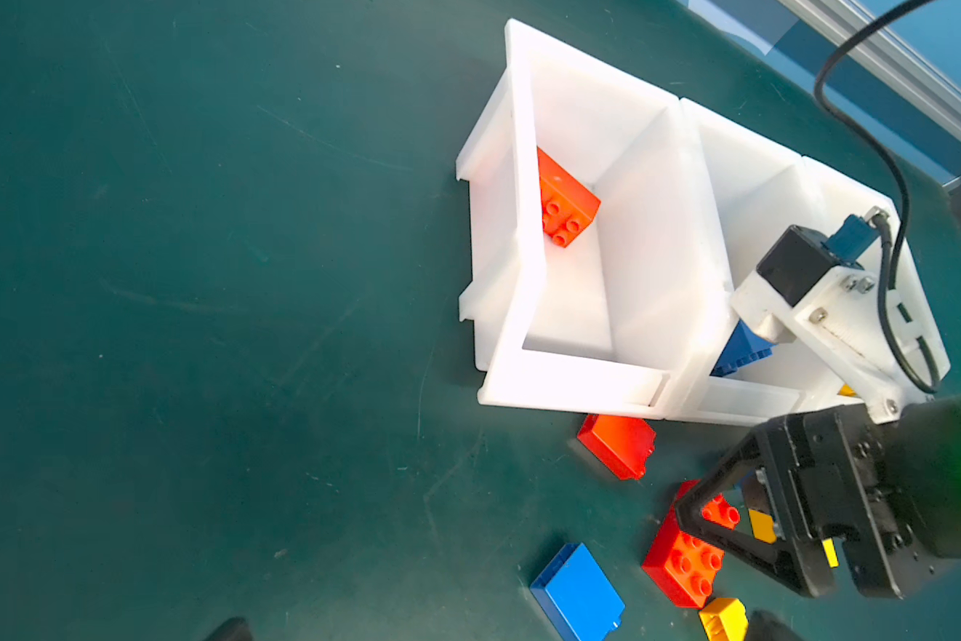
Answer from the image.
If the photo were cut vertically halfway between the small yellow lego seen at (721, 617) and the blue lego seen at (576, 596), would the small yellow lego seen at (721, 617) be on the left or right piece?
Right.
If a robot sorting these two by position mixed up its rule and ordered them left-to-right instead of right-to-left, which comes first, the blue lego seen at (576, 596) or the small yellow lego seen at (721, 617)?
The blue lego.
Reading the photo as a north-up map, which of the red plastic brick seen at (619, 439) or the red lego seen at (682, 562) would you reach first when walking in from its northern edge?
The red plastic brick.
